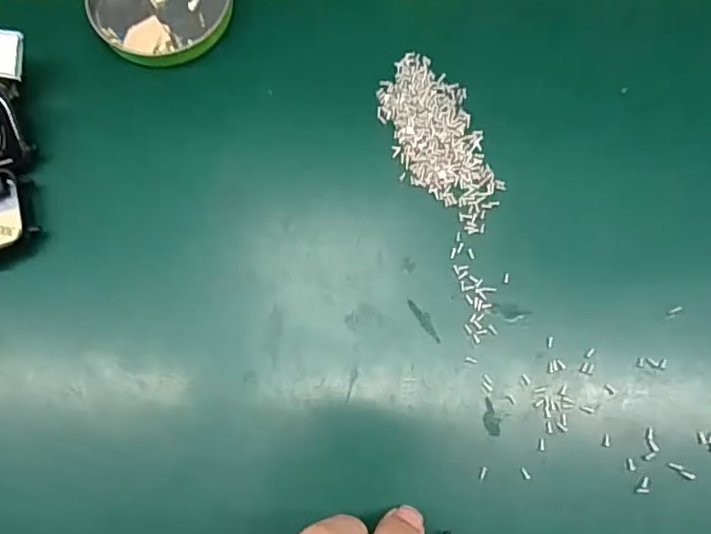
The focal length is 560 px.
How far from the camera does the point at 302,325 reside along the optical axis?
0.229 m

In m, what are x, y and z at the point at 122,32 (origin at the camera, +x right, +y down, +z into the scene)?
(-0.109, -0.108, 0.260)

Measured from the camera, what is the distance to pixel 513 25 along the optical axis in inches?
10.68

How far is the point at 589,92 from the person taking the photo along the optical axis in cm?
26.2

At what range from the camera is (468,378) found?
0.739 ft

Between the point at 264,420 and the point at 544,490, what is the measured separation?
0.365 feet

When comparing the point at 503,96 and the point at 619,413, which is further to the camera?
the point at 503,96

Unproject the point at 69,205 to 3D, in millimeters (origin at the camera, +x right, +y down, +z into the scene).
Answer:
(-127, -26, 240)

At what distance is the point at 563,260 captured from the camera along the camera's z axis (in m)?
0.239

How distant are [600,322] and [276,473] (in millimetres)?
144

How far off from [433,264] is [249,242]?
79mm

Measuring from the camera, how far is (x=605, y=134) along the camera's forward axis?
25.5cm

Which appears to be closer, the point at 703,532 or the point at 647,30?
the point at 703,532

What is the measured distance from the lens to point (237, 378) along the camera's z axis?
0.222m

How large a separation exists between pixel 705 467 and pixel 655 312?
62 mm

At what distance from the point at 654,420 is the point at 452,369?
8.0 centimetres

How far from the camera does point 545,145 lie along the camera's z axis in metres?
0.253

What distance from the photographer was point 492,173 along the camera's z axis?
24.8 cm

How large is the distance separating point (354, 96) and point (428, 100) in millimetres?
33

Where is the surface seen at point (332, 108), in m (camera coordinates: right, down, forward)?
(-0.011, -0.070, 0.254)

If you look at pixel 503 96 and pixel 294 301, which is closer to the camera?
pixel 294 301
